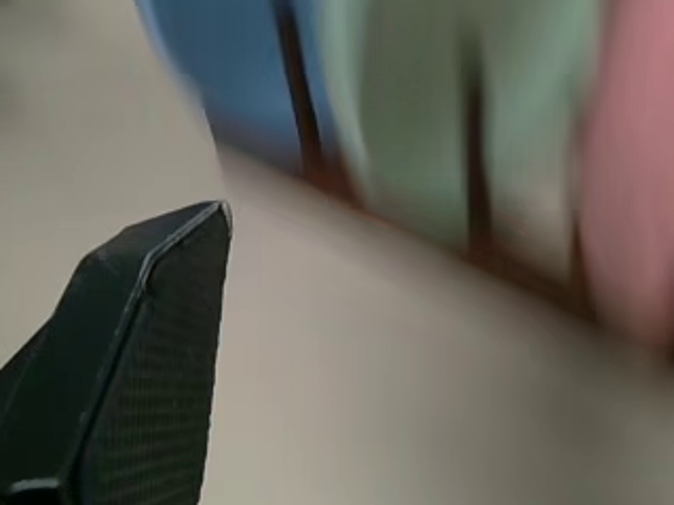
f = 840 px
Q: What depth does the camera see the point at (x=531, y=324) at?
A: The point at (x=531, y=324) sits about 274 millimetres away.
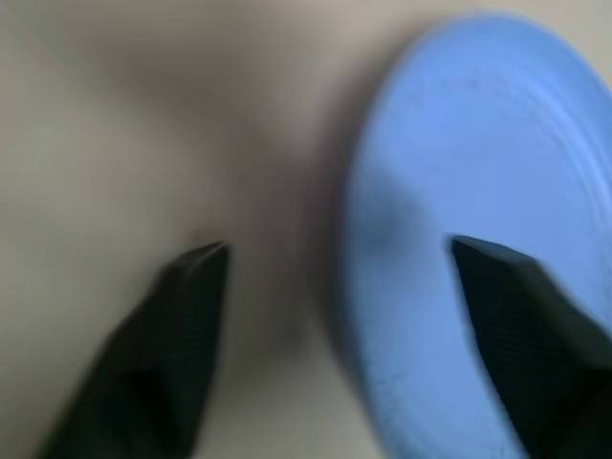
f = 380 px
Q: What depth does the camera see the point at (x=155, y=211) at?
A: The point at (x=155, y=211) sits about 96 millimetres away.
